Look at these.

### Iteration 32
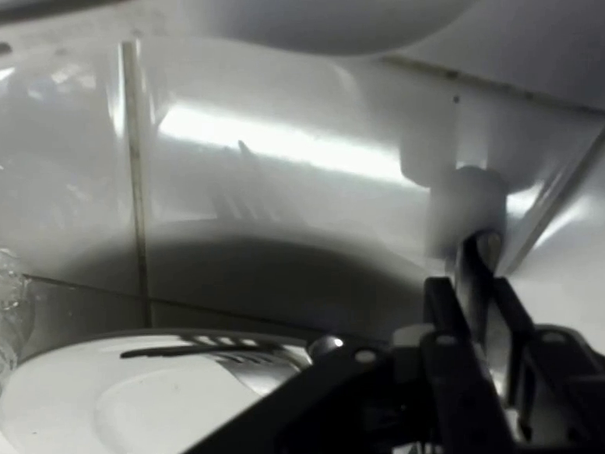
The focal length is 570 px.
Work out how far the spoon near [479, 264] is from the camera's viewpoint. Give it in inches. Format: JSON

{"answer_in": 6.1}

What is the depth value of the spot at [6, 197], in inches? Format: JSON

{"answer_in": 7.0}

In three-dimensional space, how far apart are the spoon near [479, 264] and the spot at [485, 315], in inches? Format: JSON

{"answer_in": 0.6}

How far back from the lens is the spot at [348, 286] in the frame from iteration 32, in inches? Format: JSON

{"answer_in": 7.3}

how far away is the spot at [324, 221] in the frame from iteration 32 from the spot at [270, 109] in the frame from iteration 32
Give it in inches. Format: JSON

{"answer_in": 1.5}


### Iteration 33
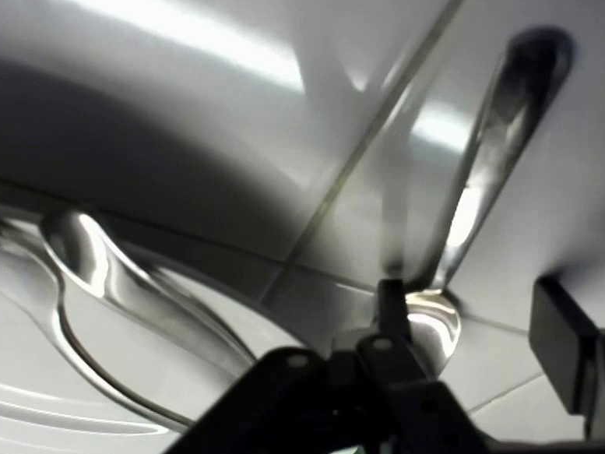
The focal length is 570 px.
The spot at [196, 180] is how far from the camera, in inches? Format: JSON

{"answer_in": 5.6}

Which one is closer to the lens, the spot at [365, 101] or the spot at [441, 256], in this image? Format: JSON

{"answer": "spot at [365, 101]"}

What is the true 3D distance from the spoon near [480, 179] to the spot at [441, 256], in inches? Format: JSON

{"answer_in": 1.2}

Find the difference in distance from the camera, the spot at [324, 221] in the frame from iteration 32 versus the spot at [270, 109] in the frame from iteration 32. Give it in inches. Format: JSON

{"answer_in": 1.0}

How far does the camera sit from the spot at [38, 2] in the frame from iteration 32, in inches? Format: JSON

{"answer_in": 5.0}


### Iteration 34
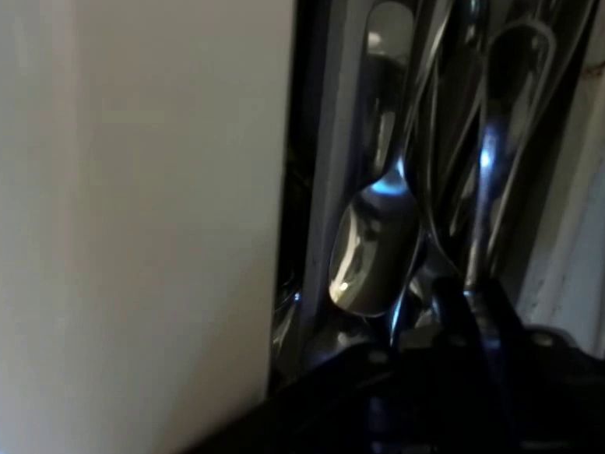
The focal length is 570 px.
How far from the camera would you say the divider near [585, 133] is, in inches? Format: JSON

{"answer_in": 6.2}

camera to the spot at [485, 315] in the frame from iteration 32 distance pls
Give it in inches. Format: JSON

{"answer_in": 6.0}


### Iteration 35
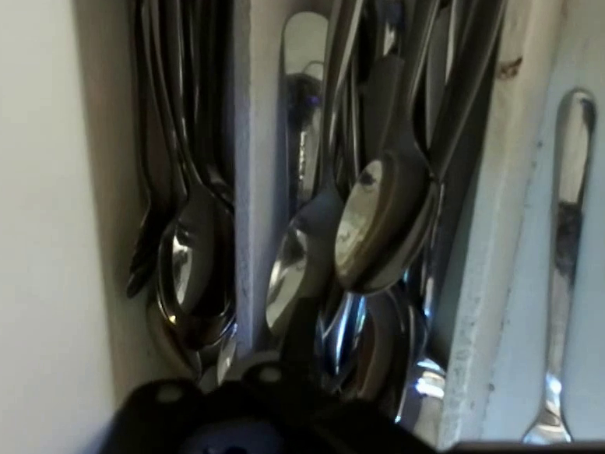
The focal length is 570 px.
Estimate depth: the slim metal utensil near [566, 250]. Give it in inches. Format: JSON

{"answer_in": 6.8}

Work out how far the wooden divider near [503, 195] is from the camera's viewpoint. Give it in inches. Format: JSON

{"answer_in": 6.5}

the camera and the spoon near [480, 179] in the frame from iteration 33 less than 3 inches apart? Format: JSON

{"answer": false}

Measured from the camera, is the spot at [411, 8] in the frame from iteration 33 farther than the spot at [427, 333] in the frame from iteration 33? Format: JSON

{"answer": false}

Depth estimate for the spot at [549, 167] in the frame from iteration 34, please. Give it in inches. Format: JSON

{"answer_in": 6.5}

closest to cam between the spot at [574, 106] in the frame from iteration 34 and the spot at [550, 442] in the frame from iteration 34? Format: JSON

{"answer": "spot at [550, 442] in the frame from iteration 34"}

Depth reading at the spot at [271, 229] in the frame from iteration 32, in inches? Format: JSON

{"answer_in": 6.7}

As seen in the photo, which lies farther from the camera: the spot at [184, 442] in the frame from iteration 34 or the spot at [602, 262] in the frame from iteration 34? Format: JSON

{"answer": "spot at [602, 262] in the frame from iteration 34"}

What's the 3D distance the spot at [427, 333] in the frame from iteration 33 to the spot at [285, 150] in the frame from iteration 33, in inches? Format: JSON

{"answer_in": 3.3}

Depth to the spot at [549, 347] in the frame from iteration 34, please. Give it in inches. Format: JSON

{"answer_in": 4.7}

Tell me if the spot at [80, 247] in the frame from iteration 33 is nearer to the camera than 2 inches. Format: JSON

{"answer": false}

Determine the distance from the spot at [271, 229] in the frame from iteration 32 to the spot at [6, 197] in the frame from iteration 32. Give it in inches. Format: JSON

{"answer_in": 3.0}

